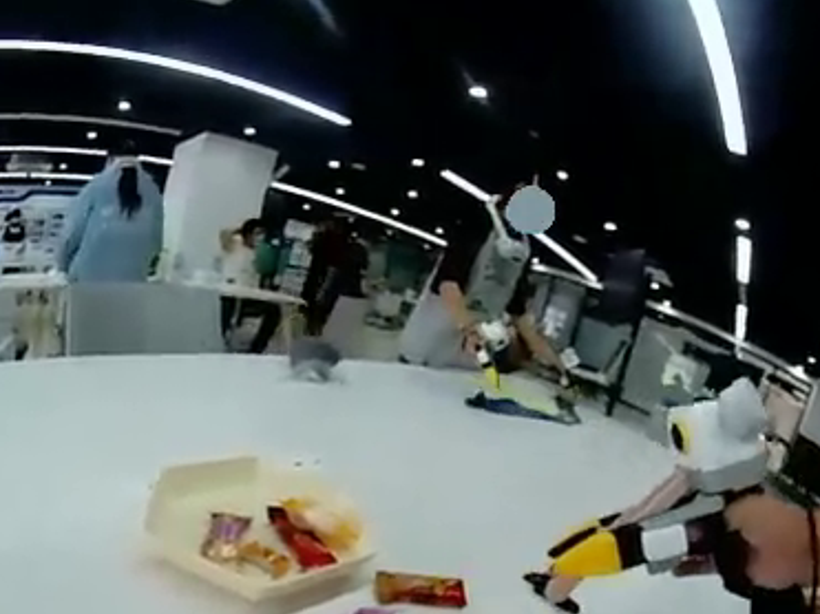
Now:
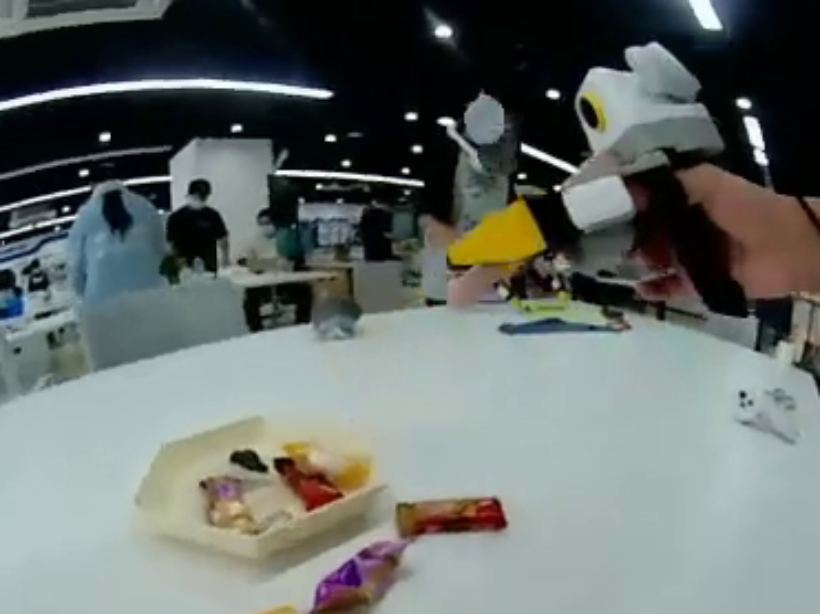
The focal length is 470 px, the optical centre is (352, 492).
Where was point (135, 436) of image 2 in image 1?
[123, 443]
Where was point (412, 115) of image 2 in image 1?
[418, 162]
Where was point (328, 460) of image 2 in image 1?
[319, 517]
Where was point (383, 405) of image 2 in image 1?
[359, 465]
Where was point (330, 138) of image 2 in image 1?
[334, 163]
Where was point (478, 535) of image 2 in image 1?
[443, 610]
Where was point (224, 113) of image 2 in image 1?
[243, 114]
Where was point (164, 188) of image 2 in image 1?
[163, 172]
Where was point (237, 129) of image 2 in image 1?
[250, 132]
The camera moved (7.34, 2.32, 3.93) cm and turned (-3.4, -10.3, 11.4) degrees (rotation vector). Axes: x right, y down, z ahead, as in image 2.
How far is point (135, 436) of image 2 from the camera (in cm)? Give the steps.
In image 1: (123, 443)
Lens distortion: too large to triangulate
Depth by eye: about 54.0 cm
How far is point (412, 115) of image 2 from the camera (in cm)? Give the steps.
In image 1: (418, 162)
Lens distortion: too large to triangulate
Depth by eye: about 419.5 cm
